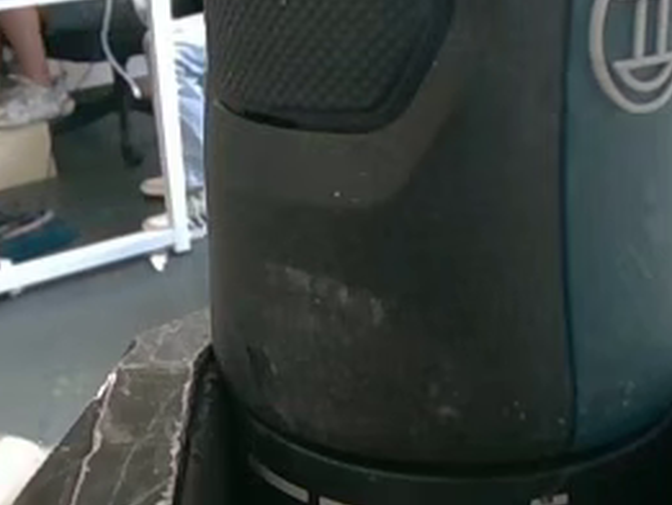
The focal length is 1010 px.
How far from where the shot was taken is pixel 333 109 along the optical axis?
0.067 metres

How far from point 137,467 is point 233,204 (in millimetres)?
20

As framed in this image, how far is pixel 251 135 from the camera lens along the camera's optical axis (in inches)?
2.80

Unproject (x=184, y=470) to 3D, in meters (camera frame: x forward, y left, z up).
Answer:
(0.070, 0.010, -0.015)

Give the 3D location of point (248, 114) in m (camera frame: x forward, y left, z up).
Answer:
(0.071, 0.006, 0.010)

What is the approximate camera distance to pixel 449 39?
0.207ft

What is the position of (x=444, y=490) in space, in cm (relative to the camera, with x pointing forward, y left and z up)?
(7.3, -0.8, -1.7)

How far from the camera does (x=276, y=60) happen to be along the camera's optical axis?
68 mm

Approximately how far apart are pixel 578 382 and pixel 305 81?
0.028 metres

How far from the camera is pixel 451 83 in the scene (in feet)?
0.209

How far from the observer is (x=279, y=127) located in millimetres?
69

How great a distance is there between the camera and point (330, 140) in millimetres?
67

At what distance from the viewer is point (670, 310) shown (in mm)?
74

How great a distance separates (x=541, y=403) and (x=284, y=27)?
3.1cm

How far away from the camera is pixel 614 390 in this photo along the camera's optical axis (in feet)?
0.237

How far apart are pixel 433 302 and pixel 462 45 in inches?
0.68
